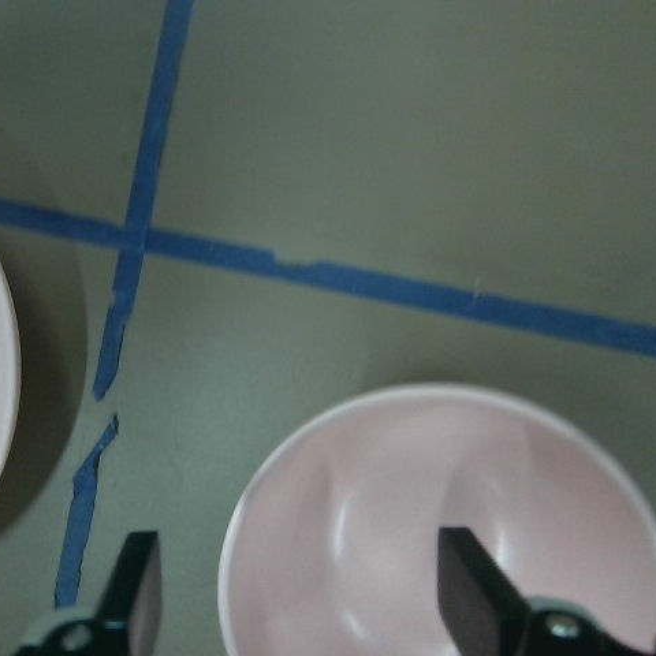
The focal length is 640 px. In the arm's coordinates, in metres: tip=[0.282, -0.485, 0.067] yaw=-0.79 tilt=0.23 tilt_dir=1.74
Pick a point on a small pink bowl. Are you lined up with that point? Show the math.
Small pink bowl: pixel (327, 561)
Spot straight below the gripper: (319, 500)
Gap right in the image ≈ 0.002 m
Gap up in the image ≈ -0.022 m
Image right, in the arm's axes = (cos(yaw), sin(yaw)) = (cos(-0.79), sin(-0.79)) = (0.704, -0.710)
Image up, in the arm's axes = (-sin(yaw), cos(yaw)) = (0.710, 0.704)
Move = gap right × image right + gap up × image up = 0.002 × (0.704, -0.710) + (-0.022) × (0.710, 0.704) = (-0.014, -0.017) m
New position = tip + move = (0.282, -0.485) + (-0.014, -0.017) = (0.268, -0.502) m
Distance to move = √((-0.014)² + (-0.017)²) = 0.022 m
Lined up (within 0.02 m)? 0.022 ≥ 0.02, so no
